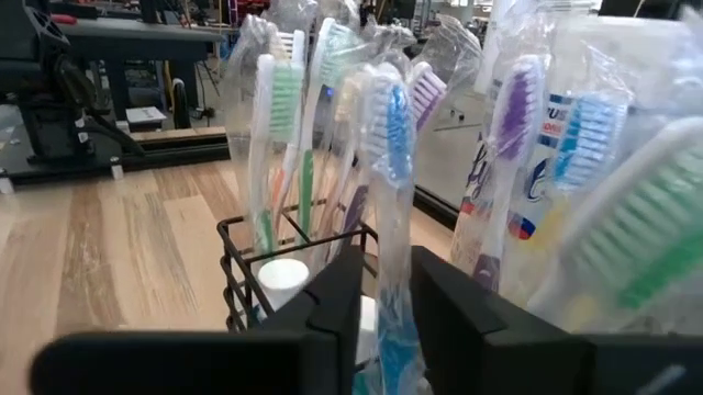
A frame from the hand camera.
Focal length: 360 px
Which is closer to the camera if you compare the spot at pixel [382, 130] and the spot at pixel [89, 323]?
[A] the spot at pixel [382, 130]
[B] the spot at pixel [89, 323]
A
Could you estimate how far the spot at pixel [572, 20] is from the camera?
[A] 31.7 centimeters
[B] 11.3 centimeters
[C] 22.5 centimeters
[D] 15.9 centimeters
D
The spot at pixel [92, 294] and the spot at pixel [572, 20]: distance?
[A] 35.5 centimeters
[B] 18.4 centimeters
A
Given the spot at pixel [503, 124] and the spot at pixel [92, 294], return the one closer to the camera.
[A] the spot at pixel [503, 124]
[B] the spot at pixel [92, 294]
A
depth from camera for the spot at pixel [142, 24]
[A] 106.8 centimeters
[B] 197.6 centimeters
A
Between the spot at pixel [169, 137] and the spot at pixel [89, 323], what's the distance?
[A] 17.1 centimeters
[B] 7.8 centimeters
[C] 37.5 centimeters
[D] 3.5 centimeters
C
